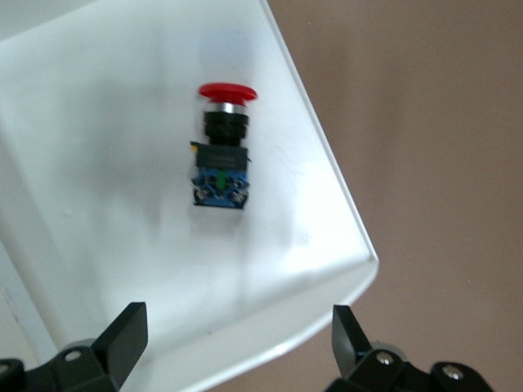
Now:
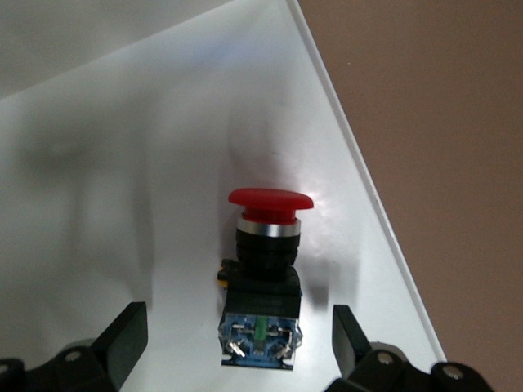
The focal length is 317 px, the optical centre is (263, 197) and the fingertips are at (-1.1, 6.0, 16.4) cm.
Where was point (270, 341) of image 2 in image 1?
[227, 189]
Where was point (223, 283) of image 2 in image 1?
[194, 148]
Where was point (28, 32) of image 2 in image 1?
out of view
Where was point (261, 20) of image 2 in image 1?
out of view
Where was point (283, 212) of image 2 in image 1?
[236, 97]
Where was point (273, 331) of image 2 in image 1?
[229, 182]
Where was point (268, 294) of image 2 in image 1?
[225, 153]
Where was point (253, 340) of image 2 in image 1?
[216, 188]
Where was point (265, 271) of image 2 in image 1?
[223, 138]
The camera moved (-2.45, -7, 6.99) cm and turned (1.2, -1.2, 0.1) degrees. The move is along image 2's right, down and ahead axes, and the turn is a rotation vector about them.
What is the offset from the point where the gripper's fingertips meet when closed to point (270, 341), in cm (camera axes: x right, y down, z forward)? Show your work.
Same point in image 1: (227, 189)
Lens distortion: small
With the camera's turn undone = (227, 189) rotated by (-1.2, 1.2, -0.1) degrees = (234, 196)
Parallax in y = 196 - 341 = -145 px
Pixels from centre = 196 - 197 = -1 px
Depth = (focal length × move down - pixels from centre × move ahead) / parallax = (317 × (-7) - (-1) × 6.99) / (-145) = (-2219 - (-6.99)) / (-145) = -2212.01 / (-145) = 15.3 cm
Right of the camera = (x - centre x) × depth / focal length = (270 - 263) × 15.3 / 317 = 0.3 cm
Down from the camera = (y - centre y) × depth / focal length = (341 - 197) × 15.3 / 317 = 7.0 cm
Offset = (right, down, depth) - fingertips = (0.3, 7.0, 15.3) - (-1.1, 6.0, 16.4) = (1.4, 1.0, -1.1) cm
Between the fingers? yes
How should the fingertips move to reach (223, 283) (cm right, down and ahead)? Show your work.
Same point in image 1: (194, 148)
Lens distortion: small
With the camera's turn undone = (194, 148) rotated by (-1.2, 1.2, -0.1) degrees = (201, 155)
Parallax in y = 155 - 283 = -128 px
Pixels from centre = 155 - 197 = -42 px
Depth = (focal length × move down - pixels from centre × move ahead) / parallax = (317 × (-7) - (-42) × 6.99) / (-128) = (-2219 - (-293.58)) / (-128) = -1925.42 / (-128) = 15.0 cm
Right of the camera = (x - centre x) × depth / focal length = (223 - 263) × 15.0 / 317 = -1.9 cm
Down from the camera = (y - centre y) × depth / focal length = (283 - 197) × 15.0 / 317 = 4.1 cm
Offset = (right, down, depth) - fingertips = (-1.9, 4.1, 15.0) - (-1.1, 6.0, 16.4) = (-0.8, -1.9, -1.4) cm
Between the fingers? no
